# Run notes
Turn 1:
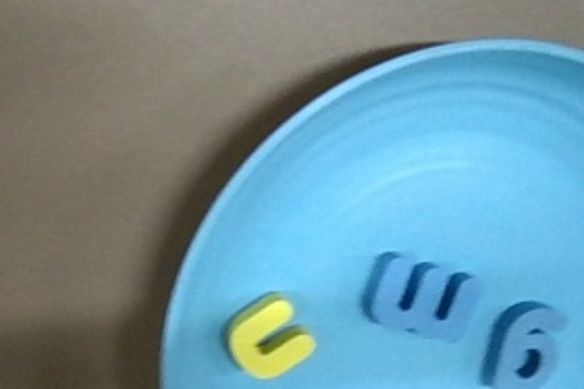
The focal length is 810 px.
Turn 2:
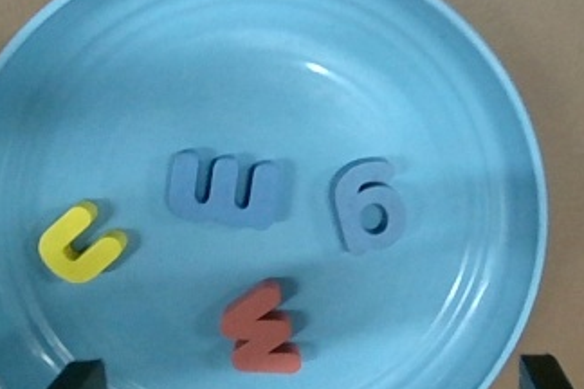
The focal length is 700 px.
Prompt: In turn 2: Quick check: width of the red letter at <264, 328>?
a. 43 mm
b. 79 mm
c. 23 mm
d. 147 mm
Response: c

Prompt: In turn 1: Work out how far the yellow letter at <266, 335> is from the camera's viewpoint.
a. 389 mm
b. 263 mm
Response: b

